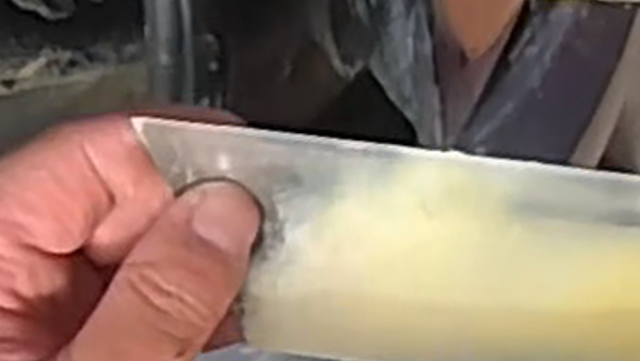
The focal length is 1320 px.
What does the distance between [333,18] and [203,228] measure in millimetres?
197

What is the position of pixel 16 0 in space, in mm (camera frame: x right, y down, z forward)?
(-122, -72, 559)

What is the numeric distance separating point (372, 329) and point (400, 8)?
0.137 metres

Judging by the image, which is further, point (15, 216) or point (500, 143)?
point (500, 143)

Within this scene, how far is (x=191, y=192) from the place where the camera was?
27.9 centimetres

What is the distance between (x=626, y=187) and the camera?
0.855 feet

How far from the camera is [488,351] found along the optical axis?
30.5 cm

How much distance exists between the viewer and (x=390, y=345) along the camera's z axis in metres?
0.307

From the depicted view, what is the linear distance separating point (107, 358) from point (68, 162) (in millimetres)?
41

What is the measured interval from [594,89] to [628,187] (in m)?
0.408

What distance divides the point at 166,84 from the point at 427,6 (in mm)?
92

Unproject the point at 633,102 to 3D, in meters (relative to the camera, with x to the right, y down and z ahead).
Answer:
(0.355, -0.090, 1.477)

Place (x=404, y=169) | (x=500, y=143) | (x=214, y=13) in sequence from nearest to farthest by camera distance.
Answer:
1. (x=404, y=169)
2. (x=214, y=13)
3. (x=500, y=143)

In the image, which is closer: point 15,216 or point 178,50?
point 15,216

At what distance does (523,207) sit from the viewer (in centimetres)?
26.9

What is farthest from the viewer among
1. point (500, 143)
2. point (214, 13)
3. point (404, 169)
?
point (500, 143)

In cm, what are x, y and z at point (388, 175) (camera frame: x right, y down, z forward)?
(1.4, -0.1, 26.9)

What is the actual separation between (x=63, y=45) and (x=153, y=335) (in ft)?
1.077

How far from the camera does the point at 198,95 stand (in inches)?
16.88

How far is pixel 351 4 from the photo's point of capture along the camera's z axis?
1.436 feet

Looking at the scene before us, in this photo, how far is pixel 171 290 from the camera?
0.268m

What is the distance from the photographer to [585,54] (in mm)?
642

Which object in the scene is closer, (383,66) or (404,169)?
(404,169)
